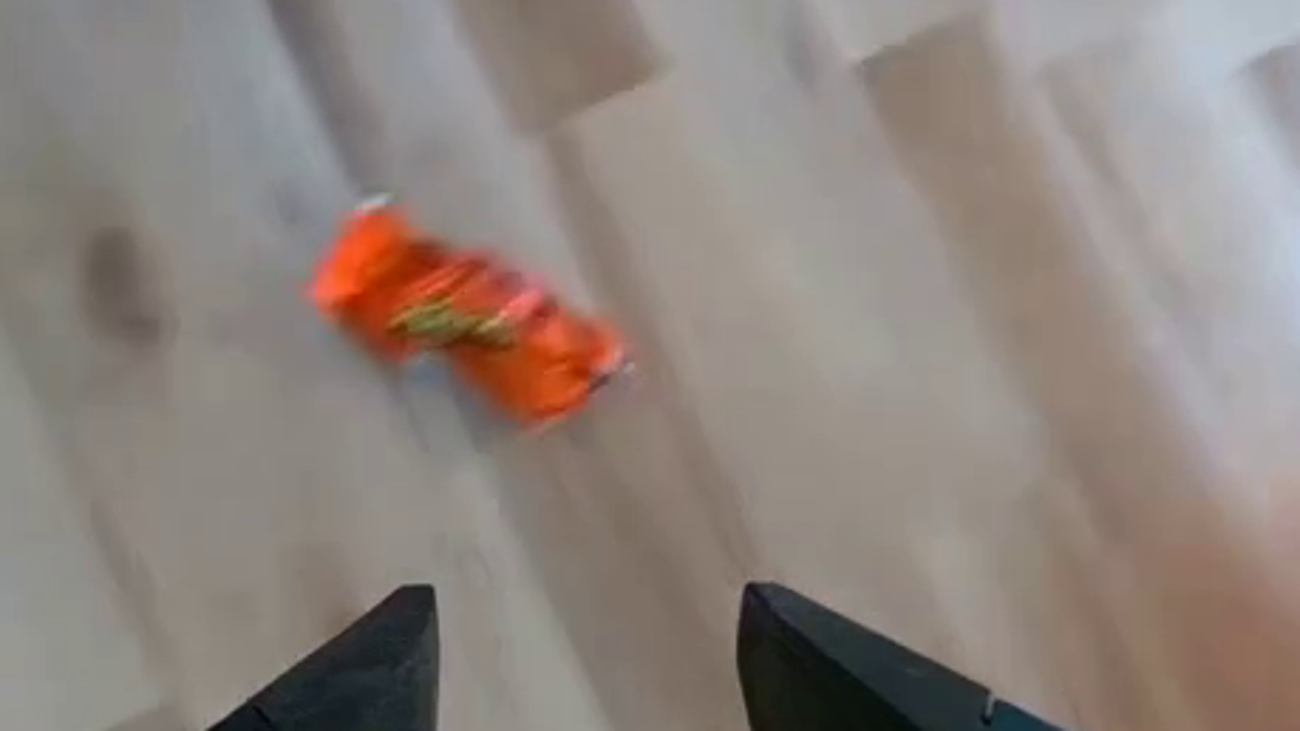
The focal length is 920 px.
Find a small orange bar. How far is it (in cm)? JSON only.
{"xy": [420, 296], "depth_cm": 21.6}
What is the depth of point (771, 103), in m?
0.238
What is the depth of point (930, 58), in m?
0.240
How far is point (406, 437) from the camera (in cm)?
23.1
